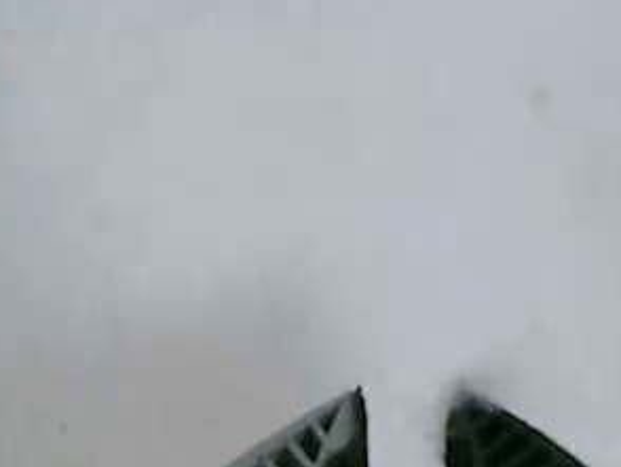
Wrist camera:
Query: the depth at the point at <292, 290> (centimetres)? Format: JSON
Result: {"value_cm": 17.1}
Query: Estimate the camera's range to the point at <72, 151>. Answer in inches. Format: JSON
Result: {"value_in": 7.1}
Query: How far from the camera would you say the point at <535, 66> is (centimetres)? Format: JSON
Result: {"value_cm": 18.1}
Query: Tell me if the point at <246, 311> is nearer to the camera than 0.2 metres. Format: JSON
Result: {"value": true}
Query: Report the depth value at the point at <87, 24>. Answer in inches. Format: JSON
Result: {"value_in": 7.4}
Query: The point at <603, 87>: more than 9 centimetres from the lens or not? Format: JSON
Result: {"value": true}
